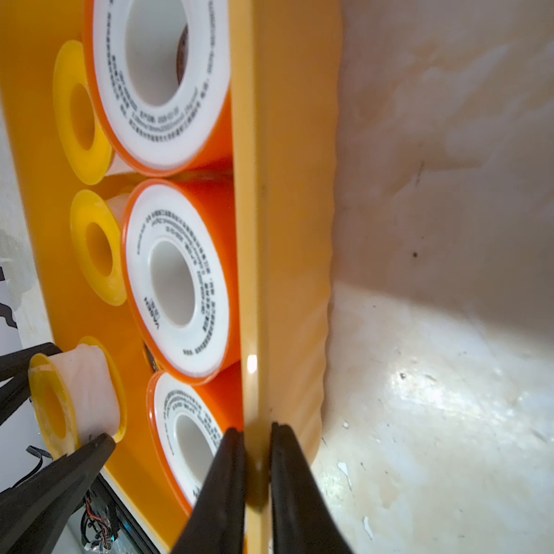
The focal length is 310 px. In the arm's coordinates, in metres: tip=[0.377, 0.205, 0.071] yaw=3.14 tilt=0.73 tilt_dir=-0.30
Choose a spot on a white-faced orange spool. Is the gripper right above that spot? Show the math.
White-faced orange spool: pixel (180, 239)
Spot straight below the gripper: (302, 404)
Gap right in the picture: about -0.040 m
Gap up in the picture: about 0.055 m
Picture right, in the arm's axes = (cos(yaw), sin(yaw)) = (cos(3.14), sin(3.14)) = (-1.000, 0.002)
Picture up, in the arm's axes = (-sin(yaw), cos(yaw)) = (-0.002, -1.000)
Move = gap right * picture right + gap up * picture up = -0.040 * (-1.000, 0.002) + 0.055 * (-0.002, -1.000) = (0.040, -0.055) m
New position = tip + move = (0.377, 0.205) + (0.040, -0.055) = (0.417, 0.150) m
Length of the move = sqrt(0.040^2 + (-0.055)^2) = 0.068 m
Lined up (within 0.02 m)? 0.068 >= 0.02, so no
